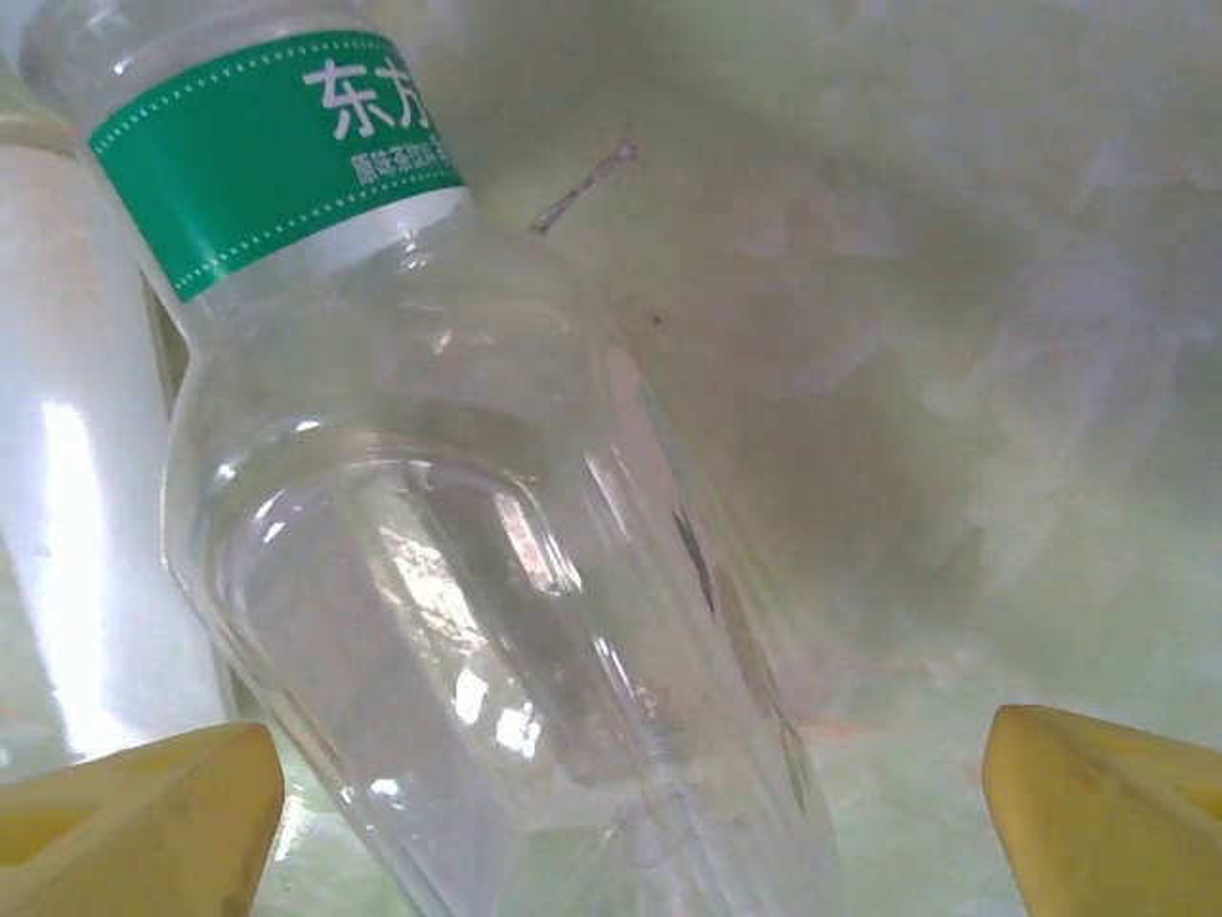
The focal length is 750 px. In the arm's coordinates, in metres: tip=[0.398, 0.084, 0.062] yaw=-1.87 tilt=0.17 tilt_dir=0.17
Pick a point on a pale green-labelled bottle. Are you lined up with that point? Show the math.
Pale green-labelled bottle: pixel (434, 535)
Where the gripper would land: (648, 580)
Gap right in the image ≈ -0.020 m
Gap up in the image ≈ 0.033 m
Image right, in the arm's axes = (cos(yaw), sin(yaw)) = (cos(-1.87), sin(-1.87)) = (-0.295, -0.956)
Image up, in the arm's axes = (-sin(yaw), cos(yaw)) = (0.956, -0.295)
Move = gap right × image right + gap up × image up = -0.020 × (-0.295, -0.956) + 0.033 × (0.956, -0.295) = (0.037, 0.009) m
Goal = tip + move = (0.398, 0.084) + (0.037, 0.009) = (0.435, 0.093) m
Length of the move = √(0.037² + 0.009²) = 0.038 m
Lined up (within 0.02 m)? 0.038 ≥ 0.02, so no
